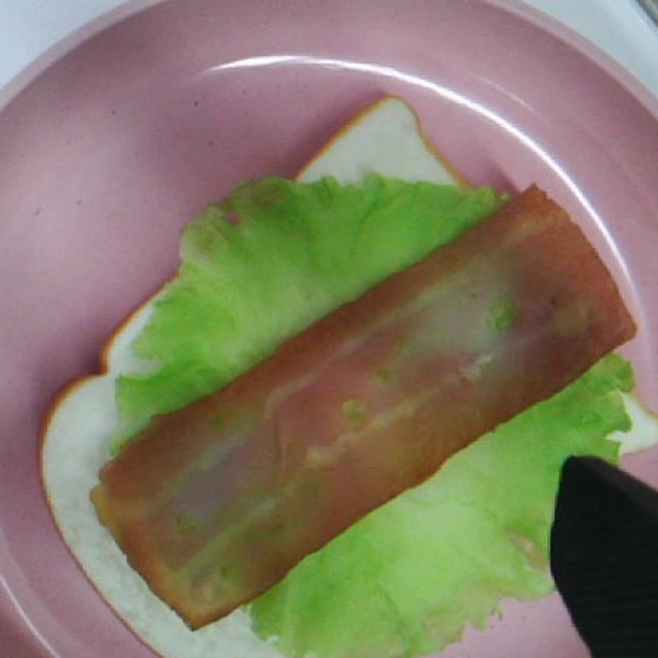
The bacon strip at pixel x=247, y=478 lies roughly 3 centimetres from the fingertips.
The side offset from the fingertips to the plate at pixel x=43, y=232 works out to 6 centimetres to the left.
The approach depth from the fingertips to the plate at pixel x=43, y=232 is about 8 centimetres.
